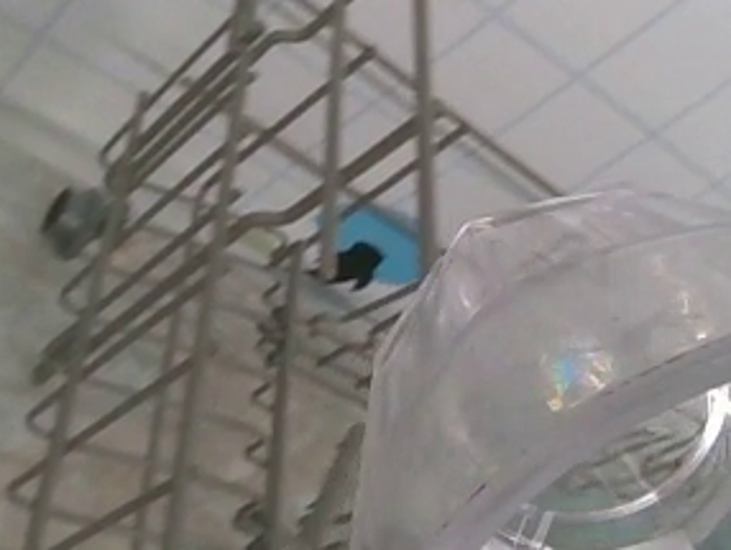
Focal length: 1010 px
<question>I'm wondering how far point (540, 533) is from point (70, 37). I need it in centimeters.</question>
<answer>roughly 40 centimeters</answer>
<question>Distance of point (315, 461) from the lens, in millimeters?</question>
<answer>roughly 524 millimeters</answer>
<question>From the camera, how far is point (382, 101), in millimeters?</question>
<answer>roughly 527 millimeters</answer>
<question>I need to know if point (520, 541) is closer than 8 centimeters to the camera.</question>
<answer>no</answer>
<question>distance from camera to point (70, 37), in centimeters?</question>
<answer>roughly 49 centimeters</answer>
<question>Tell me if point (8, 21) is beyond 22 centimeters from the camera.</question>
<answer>yes</answer>
